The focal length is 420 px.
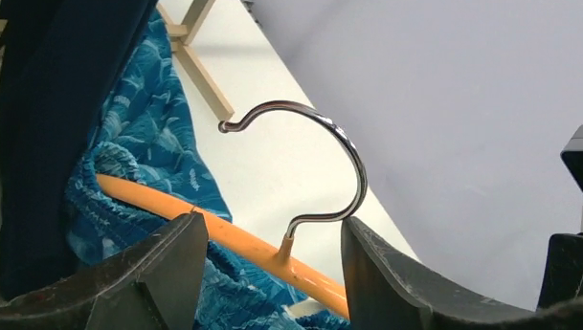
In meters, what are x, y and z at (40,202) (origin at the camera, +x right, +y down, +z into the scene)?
(-0.157, 0.023, 0.255)

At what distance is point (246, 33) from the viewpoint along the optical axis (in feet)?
2.481

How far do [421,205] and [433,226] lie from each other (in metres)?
0.039

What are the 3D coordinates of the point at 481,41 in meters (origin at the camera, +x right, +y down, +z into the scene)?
(0.275, -0.179, 0.610)

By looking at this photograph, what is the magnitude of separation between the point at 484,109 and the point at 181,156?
1.460 feet

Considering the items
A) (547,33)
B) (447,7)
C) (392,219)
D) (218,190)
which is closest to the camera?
(218,190)

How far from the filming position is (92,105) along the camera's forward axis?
22.5cm

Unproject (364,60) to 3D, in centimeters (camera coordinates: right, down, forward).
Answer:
(12.7, -18.3, 73.6)

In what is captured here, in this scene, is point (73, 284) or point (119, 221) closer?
point (73, 284)

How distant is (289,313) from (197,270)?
4.73 inches

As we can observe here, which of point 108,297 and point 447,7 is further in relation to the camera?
point 447,7

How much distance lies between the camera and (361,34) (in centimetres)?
73.0

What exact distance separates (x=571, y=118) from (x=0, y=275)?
0.653 m

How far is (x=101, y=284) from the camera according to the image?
8.1 centimetres

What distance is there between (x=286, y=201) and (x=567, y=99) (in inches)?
15.54

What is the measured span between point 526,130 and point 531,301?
25.4 cm

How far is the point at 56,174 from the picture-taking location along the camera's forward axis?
0.803ft

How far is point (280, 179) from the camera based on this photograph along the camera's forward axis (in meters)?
0.580

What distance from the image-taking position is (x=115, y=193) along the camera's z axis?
0.741ft

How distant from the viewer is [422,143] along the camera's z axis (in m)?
0.688

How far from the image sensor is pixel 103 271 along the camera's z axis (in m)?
0.089

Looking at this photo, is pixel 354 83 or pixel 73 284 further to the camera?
pixel 354 83

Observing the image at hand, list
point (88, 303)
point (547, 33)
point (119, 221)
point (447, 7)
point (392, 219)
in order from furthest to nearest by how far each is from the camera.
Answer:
point (392, 219) → point (447, 7) → point (547, 33) → point (119, 221) → point (88, 303)
